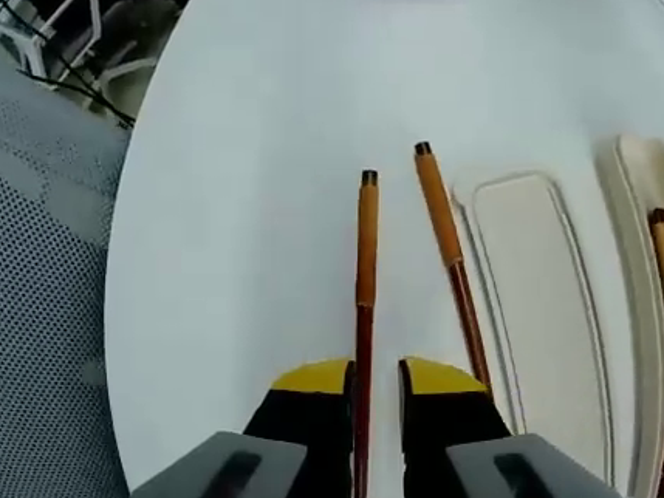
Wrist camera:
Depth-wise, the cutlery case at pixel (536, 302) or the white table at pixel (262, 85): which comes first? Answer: the cutlery case
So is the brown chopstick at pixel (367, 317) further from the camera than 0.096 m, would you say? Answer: yep
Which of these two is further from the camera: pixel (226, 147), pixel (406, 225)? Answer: pixel (226, 147)
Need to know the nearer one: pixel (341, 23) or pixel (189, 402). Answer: pixel (189, 402)
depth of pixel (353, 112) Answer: 0.166 m
